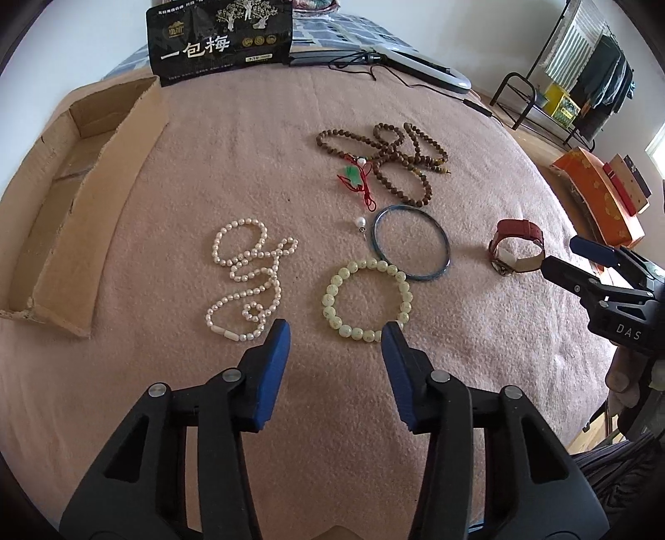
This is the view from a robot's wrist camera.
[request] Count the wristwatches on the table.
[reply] There is one wristwatch on the table.
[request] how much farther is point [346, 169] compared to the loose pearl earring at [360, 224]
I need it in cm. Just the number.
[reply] 3.1
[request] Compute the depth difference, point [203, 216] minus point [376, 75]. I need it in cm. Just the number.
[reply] -19.4
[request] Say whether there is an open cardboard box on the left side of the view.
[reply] Yes, there is.
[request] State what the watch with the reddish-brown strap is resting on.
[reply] The watch is resting on the pinkish-beige fabric covering the table.
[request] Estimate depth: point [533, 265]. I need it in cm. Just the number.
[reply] 19.0
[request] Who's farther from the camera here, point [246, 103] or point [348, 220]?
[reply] point [246, 103]
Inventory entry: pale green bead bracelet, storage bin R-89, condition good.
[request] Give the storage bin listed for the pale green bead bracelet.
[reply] Bin R-89
